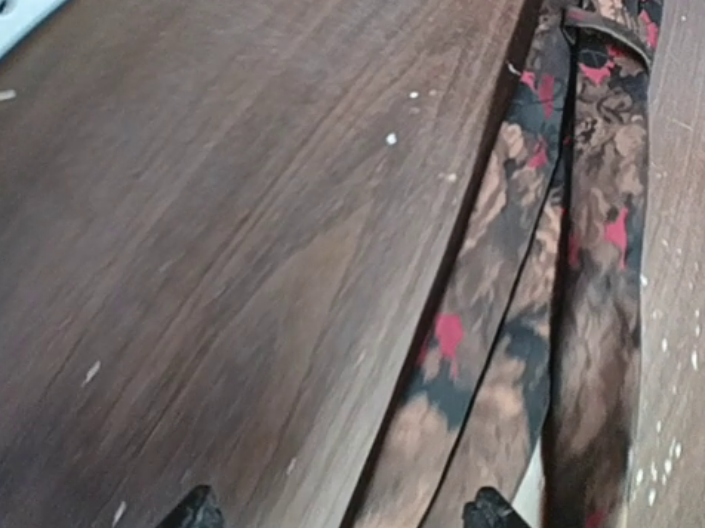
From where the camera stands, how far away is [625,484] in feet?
0.505

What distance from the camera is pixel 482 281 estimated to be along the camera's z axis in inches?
6.73

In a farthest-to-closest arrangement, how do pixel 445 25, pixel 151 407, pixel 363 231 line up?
pixel 445 25 → pixel 363 231 → pixel 151 407

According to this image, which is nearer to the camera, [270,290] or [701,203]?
[270,290]

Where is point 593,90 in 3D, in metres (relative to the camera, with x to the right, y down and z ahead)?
(0.100, -0.071, 0.181)

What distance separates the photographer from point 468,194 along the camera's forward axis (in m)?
0.177

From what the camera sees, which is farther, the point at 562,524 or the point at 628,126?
the point at 628,126

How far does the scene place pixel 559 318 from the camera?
168mm

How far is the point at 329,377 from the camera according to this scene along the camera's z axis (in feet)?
0.514

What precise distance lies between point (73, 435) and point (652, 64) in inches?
11.82

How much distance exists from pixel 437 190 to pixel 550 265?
0.163 ft

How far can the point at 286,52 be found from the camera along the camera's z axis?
17.6cm

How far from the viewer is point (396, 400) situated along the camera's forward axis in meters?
0.159

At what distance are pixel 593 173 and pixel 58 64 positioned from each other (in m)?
0.212

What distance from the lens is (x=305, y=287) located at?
161mm

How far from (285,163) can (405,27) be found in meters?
0.079

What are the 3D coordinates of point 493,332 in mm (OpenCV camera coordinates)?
(49, 24, 168)

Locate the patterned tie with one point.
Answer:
(593, 330)
